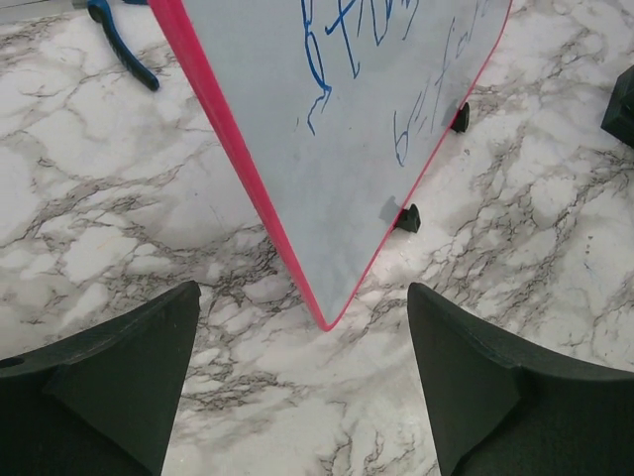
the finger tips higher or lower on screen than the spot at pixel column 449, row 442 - Higher
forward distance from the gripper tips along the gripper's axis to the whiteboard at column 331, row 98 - 71 millimeters
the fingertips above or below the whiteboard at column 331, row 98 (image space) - Below
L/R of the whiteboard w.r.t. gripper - Right
